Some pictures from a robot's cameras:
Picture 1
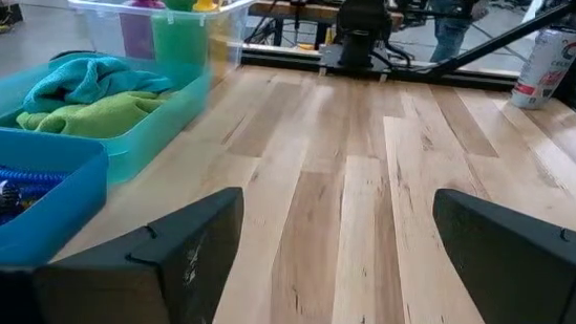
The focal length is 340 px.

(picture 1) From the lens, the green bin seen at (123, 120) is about 423 millimetres away.
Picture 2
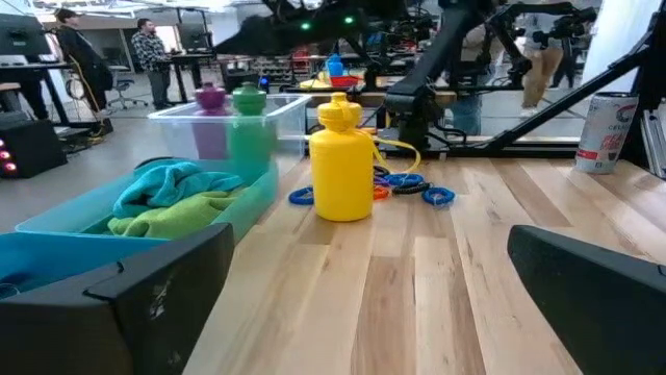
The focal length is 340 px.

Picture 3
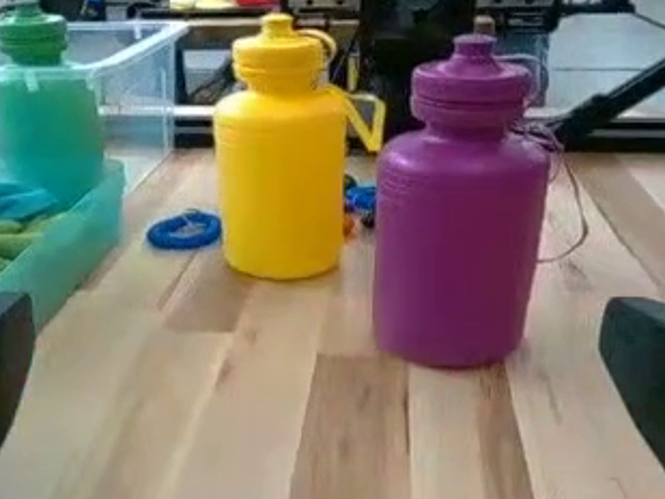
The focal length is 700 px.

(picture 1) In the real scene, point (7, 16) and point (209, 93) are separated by 3809 millimetres, point to point.
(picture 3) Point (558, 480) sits 342 millimetres from the camera.
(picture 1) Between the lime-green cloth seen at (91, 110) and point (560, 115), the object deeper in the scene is point (560, 115).
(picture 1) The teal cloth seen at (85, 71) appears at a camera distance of 463 millimetres.
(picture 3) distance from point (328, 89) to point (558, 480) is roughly 277 millimetres
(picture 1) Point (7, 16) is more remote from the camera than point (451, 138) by 2681 millimetres.
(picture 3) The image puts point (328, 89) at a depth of 477 millimetres.
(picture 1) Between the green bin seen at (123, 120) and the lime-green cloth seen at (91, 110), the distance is 36 millimetres.
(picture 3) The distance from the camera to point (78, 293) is 486 millimetres.
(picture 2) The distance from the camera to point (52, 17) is 3314 millimetres.
